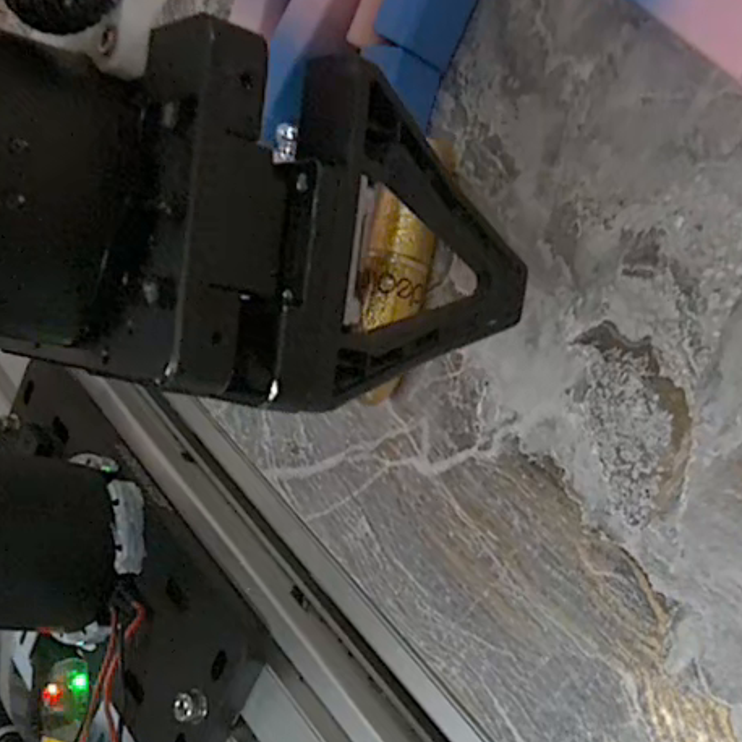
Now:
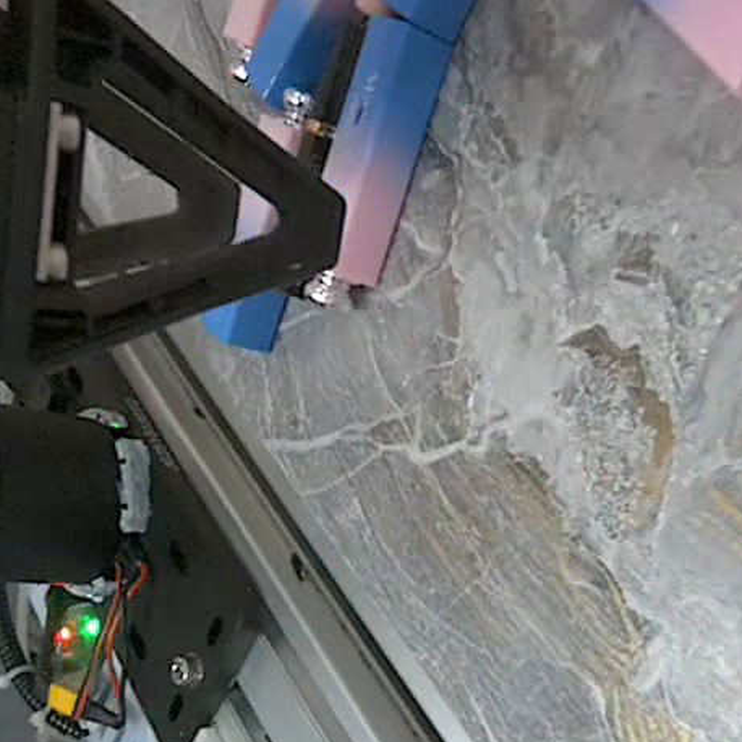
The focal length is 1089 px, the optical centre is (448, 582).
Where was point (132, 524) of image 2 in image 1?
[127, 564]
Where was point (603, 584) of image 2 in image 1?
[627, 570]
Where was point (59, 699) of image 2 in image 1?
out of view
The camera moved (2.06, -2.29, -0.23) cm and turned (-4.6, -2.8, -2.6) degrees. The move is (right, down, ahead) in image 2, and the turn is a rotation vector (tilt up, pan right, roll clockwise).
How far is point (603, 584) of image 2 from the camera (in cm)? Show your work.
In image 1: (627, 570)
Lens distortion: small
Corrected for the turn = (627, 570) rotated by (4.6, 2.8, 2.6) degrees = (685, 491)
Parallax in y = 491 - 584 = -93 px
Pixels from centre = 491 - 582 = -91 px
Depth = (focal length · move down - pixels from centre · move ahead) / parallax = (1089 · (-2.29) - (-91) · (-0.23)) / (-93) = (-2493.81 - 20.93) / (-93) = -2514.74 / (-93) = 27.0 cm
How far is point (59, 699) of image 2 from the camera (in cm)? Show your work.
In image 1: out of view, so can't triangulate
Estimated depth ≈ 43.1 cm
